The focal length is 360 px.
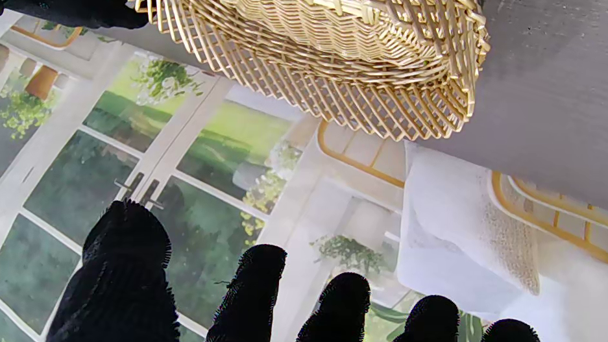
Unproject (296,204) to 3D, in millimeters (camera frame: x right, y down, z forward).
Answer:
(-14, 55, 585)

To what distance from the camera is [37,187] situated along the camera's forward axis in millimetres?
749

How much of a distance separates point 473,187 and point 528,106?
231mm

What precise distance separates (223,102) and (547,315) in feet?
2.047

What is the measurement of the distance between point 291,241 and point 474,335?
29.5 centimetres

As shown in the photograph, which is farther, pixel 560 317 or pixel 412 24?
pixel 560 317

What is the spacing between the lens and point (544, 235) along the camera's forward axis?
1.626ft

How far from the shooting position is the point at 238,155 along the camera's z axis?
2.107 feet

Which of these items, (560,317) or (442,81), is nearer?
(442,81)

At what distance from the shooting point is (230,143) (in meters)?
0.655

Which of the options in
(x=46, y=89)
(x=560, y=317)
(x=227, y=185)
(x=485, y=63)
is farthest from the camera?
(x=46, y=89)

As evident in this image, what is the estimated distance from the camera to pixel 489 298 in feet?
1.639

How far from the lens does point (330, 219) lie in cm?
56.6

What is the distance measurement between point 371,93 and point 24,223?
2.577ft

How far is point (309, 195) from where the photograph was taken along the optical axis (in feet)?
1.919

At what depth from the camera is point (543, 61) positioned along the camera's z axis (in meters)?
0.266

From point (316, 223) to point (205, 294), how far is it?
22.1 centimetres

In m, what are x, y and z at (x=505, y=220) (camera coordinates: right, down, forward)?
(0.288, 0.071, 0.517)

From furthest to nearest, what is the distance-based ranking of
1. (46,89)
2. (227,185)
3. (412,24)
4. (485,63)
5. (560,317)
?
(46,89) > (227,185) > (560,317) > (485,63) > (412,24)

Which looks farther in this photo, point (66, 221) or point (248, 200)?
point (66, 221)

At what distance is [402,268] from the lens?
0.526 m

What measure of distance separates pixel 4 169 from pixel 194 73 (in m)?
0.513

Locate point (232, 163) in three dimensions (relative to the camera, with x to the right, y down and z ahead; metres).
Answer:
(-0.130, -0.012, 0.639)
